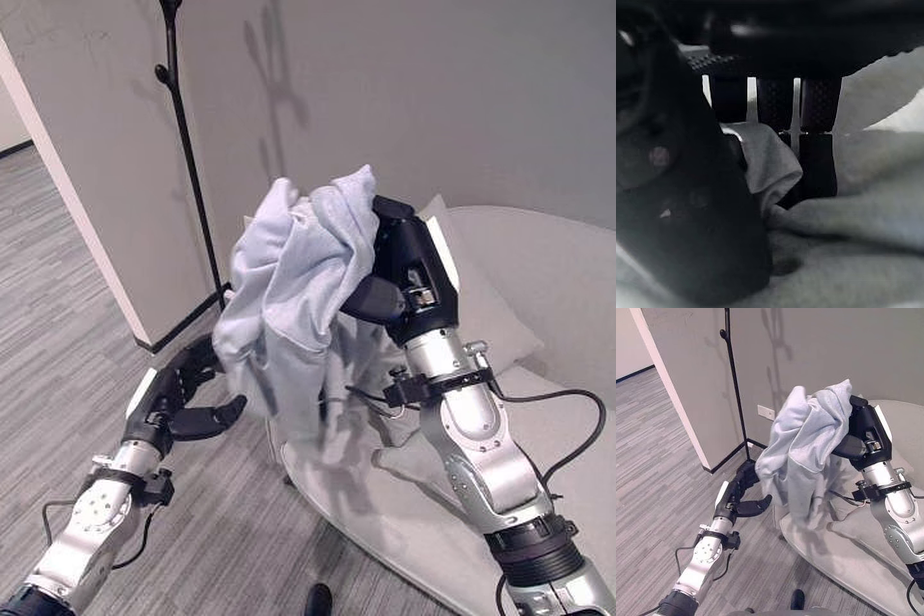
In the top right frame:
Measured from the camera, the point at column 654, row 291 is 7.7 cm away.
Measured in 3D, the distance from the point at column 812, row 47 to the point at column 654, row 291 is 7.4 cm.
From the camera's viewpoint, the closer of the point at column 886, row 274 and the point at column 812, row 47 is the point at column 812, row 47.
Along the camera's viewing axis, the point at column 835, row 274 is 9.2 cm out.
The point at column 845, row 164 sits 12.3 cm from the camera.
